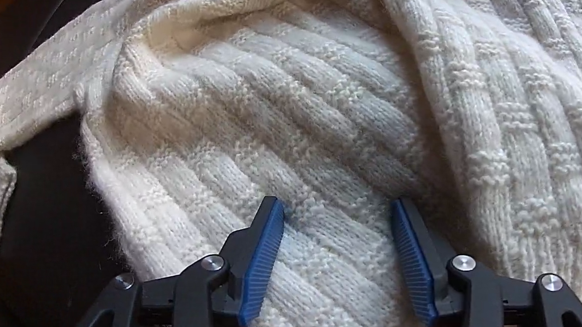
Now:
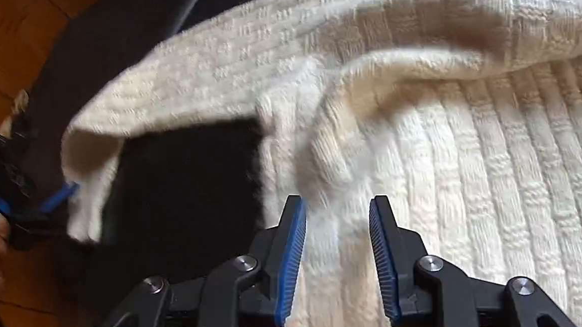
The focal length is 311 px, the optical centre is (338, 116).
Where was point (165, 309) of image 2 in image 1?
on the gripper
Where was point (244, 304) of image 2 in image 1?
on the gripper
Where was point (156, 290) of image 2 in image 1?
on the gripper
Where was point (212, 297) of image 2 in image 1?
on the gripper
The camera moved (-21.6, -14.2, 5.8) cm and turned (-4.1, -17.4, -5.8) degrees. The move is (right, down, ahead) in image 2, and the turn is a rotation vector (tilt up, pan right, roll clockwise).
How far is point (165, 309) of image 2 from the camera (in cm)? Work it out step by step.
Match in image 1: it moves with the camera, so can't triangulate
Estimated depth: about 6.0 cm
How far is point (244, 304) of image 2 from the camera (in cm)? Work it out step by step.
Match in image 1: it moves with the camera, so can't triangulate
Estimated depth: about 6.8 cm
